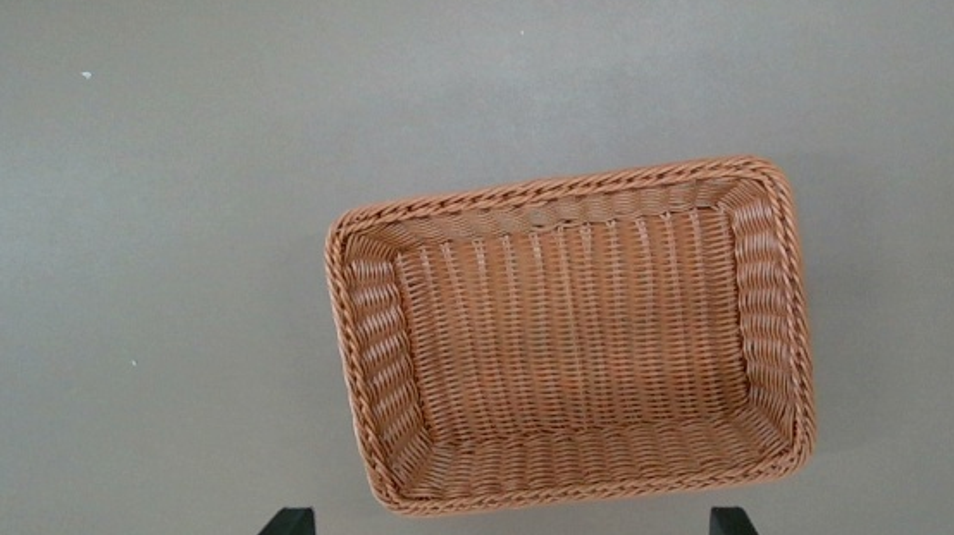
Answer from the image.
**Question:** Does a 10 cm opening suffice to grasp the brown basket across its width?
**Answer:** no

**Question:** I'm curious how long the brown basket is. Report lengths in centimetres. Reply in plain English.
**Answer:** Around 34.1 cm long.

